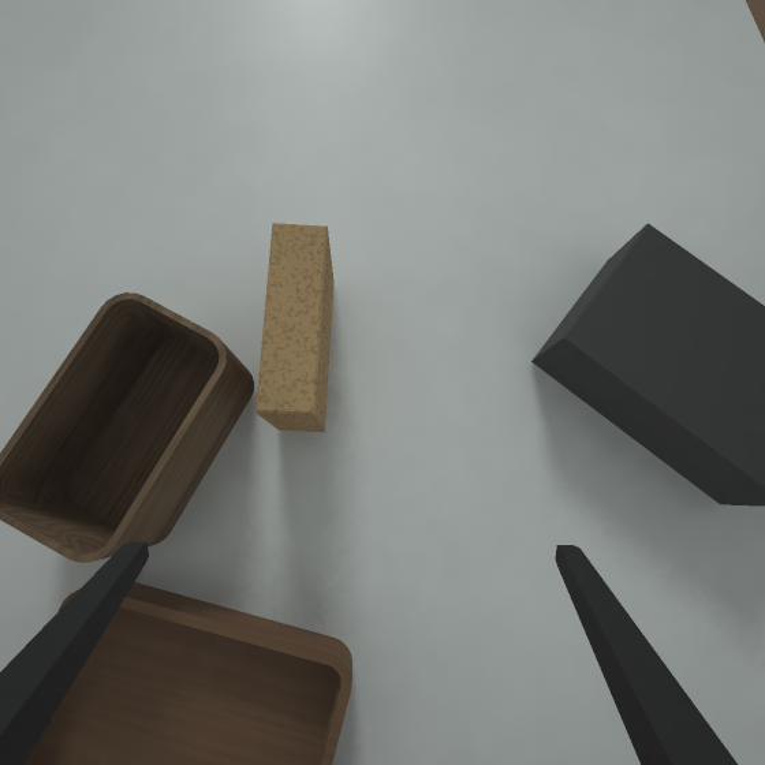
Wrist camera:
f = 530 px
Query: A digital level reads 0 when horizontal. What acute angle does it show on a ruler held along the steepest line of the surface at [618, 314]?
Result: approximately 0 deg
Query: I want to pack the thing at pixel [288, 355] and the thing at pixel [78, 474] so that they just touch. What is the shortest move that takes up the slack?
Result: approximately 1.1 cm
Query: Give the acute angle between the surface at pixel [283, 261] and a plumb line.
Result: approximately 90 deg
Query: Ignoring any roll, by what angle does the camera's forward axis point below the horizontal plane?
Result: approximately 78 deg
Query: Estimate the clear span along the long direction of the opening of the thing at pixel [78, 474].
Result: approximately 7.4 cm
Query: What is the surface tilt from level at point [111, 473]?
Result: approximately 0 deg
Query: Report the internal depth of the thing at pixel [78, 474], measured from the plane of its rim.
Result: approximately 4.4 cm
